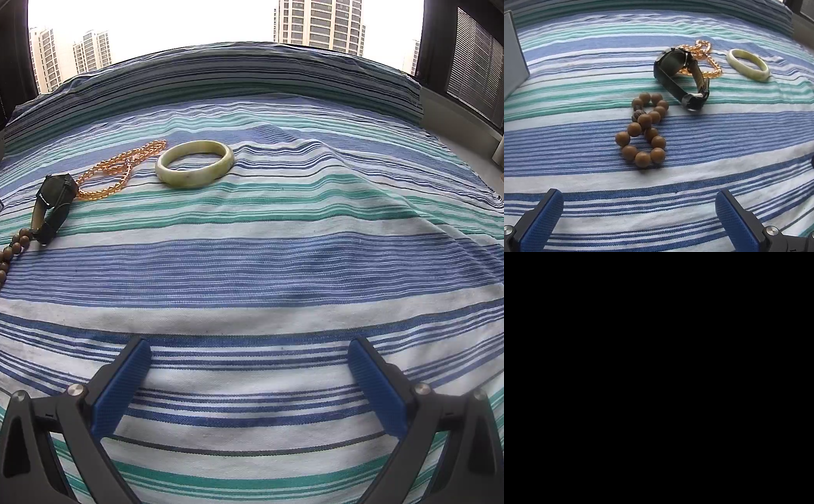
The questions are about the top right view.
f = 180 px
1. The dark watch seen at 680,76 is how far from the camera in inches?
8.7 inches
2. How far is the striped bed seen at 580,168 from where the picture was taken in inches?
5.1 inches
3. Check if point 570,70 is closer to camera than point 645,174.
No
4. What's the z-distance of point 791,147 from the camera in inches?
6.6 inches
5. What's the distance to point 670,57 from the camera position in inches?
7.6 inches
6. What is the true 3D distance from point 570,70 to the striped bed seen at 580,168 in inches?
5.7 inches
